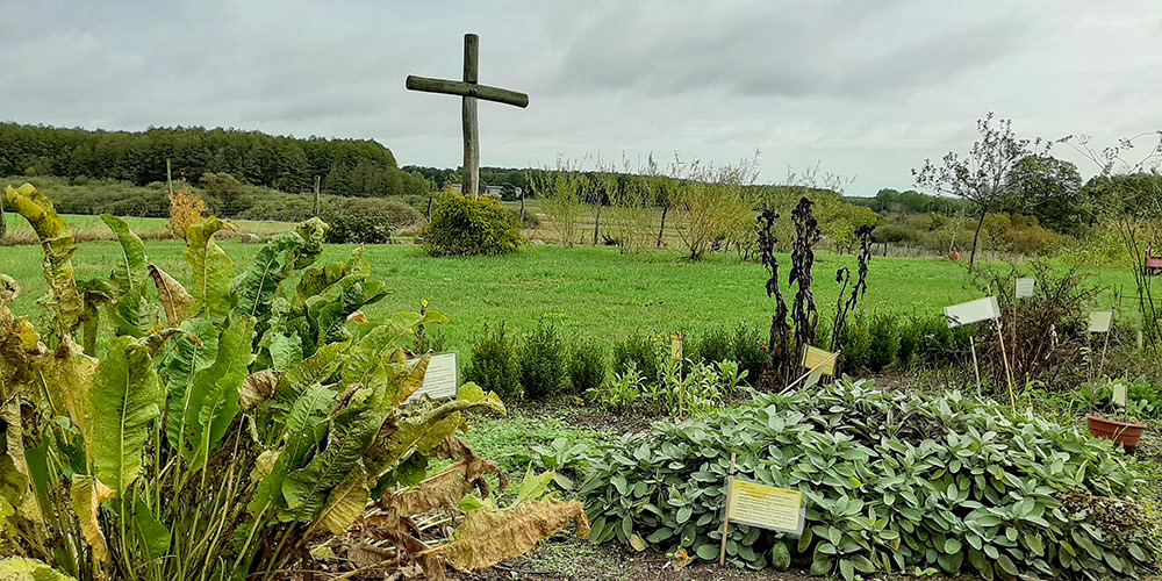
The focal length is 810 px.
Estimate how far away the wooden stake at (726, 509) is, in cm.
250.6
